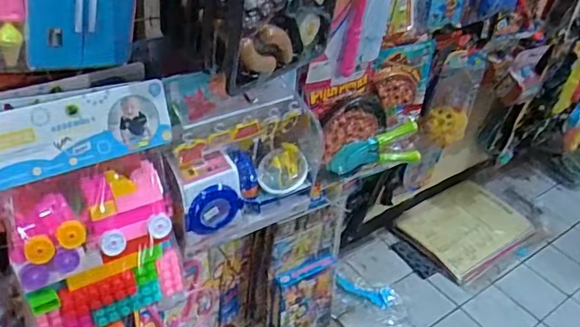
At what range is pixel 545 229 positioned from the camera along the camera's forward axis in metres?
2.382

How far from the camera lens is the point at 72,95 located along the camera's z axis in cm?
61.2

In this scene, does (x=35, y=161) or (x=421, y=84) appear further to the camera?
(x=421, y=84)

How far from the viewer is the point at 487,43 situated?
1785mm

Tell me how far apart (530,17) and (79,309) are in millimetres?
1673

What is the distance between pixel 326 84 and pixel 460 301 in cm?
135.5

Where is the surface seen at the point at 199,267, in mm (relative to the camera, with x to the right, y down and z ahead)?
(-170, 196, 1015)

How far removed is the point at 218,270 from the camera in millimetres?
1091

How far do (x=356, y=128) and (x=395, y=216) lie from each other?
50.38 inches

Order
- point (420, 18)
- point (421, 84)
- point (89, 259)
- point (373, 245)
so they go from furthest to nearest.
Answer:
point (373, 245) → point (420, 18) → point (421, 84) → point (89, 259)

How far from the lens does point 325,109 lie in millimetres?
945

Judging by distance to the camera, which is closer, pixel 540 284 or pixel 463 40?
pixel 463 40

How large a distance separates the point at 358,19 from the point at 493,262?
65.78 inches

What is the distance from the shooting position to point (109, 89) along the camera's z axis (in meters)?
0.626

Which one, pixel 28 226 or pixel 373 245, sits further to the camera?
pixel 373 245

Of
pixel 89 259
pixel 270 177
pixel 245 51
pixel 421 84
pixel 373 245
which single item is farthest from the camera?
pixel 373 245

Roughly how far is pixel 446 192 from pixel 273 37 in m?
1.895

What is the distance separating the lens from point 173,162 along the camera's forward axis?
0.681 m

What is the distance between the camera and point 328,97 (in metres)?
0.937

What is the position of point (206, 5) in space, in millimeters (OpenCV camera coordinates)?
(-92, -175, 597)

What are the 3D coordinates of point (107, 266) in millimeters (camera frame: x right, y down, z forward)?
(-215, 122, 635)

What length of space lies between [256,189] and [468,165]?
5.625 ft

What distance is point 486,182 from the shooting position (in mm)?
2534
